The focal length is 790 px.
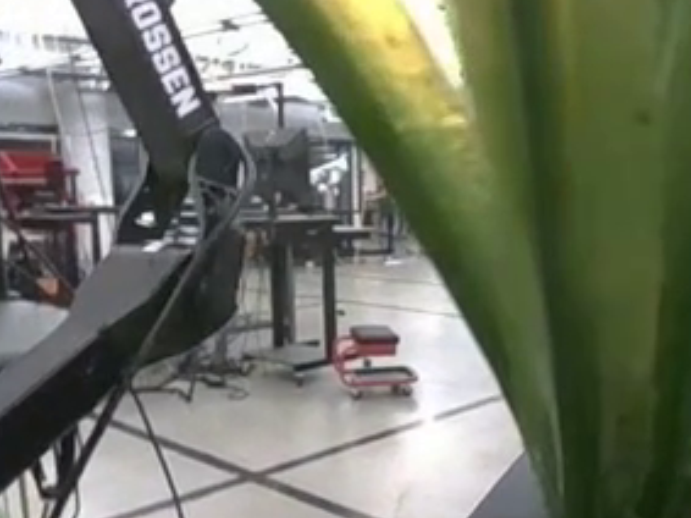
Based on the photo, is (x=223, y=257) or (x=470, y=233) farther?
(x=223, y=257)

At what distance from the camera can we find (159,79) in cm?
50.1

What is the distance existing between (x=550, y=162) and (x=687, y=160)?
0.011m

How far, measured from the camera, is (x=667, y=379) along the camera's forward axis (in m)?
0.065

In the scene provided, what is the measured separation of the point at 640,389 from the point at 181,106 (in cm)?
47.5

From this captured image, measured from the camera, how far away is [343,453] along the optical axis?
11.338 feet

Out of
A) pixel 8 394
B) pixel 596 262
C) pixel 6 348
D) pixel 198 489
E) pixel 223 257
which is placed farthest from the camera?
pixel 198 489

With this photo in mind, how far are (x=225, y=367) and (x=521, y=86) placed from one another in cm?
491.6

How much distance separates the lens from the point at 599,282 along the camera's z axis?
0.215ft

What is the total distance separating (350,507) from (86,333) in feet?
8.430

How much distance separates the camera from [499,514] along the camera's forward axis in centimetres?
7.8

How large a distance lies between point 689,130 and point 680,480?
3.0 centimetres

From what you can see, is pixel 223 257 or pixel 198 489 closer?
pixel 223 257

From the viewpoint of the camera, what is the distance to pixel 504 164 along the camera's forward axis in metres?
0.067

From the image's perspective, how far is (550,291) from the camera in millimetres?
67

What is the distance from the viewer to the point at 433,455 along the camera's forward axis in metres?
3.374

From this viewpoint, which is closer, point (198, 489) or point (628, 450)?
point (628, 450)

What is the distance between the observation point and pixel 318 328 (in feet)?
16.022

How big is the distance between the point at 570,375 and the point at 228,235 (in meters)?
0.463

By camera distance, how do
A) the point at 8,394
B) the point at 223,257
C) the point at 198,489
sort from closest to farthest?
the point at 8,394 → the point at 223,257 → the point at 198,489

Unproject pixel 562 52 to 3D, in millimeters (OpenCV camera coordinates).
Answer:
(17, -17, 63)

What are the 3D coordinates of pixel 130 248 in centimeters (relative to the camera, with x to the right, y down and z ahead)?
(-13.0, -0.5, 52.8)

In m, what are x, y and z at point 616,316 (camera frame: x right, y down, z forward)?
(0.023, 0.005, 0.066)
